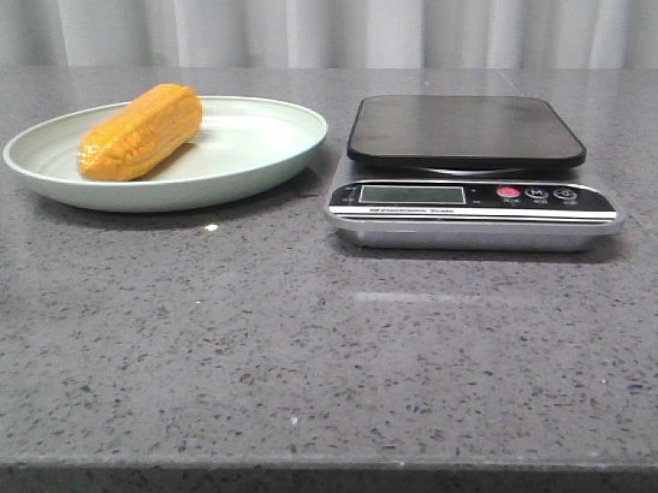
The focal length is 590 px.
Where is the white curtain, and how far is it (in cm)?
(69, 3), 73.7 cm
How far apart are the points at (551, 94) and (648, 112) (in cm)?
14.3
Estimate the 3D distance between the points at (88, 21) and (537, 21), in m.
0.580
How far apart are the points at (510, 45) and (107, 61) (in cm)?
52.5
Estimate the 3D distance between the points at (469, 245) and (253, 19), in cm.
64.8
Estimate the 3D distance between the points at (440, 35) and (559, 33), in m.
0.163
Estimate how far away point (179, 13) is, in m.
0.744
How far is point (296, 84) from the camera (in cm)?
77.2
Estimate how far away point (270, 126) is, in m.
0.466
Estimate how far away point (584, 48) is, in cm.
80.2
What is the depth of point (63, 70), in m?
0.859
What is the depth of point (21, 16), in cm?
78.9
